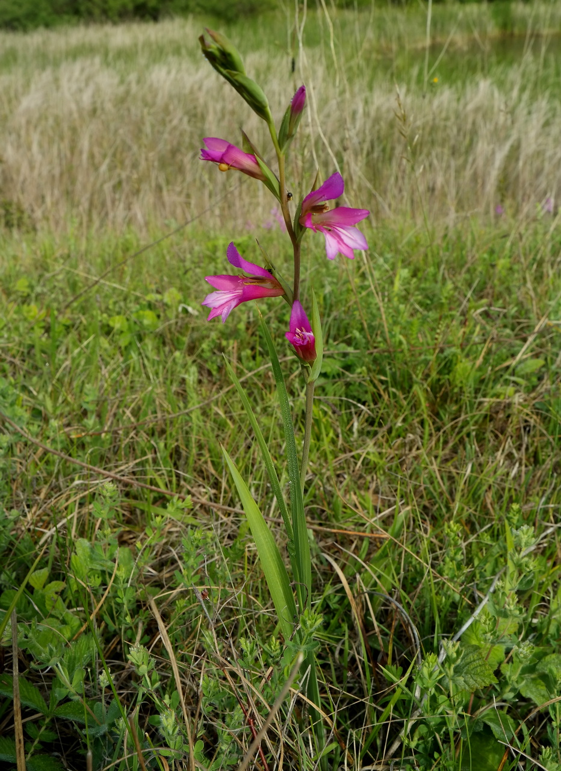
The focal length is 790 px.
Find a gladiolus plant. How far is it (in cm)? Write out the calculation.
Position in the image: (296, 337)
Edges: (220, 35), (318, 731)
Span in pixels = sqrt((318 - 220)^2 + (731 - 35)^2) = 703 px
Real span ≈ 46.3 cm
Depth = focal length * real span / span in pixels = 790 * 46.3 / 703 = 52.0 cm
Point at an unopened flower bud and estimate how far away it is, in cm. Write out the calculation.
Position in the image: (234, 71)
Edges: (206, 29), (271, 120)
Span in pixels = sqrt((271 - 206)^2 + (120 - 29)^2) = 112 px
Real span ≈ 6.7 cm
Depth = focal length * real span / span in pixels = 790 * 6.7 / 112 = 47.3 cm
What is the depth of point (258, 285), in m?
0.54
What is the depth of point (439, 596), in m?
0.69
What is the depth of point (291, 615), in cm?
56.6
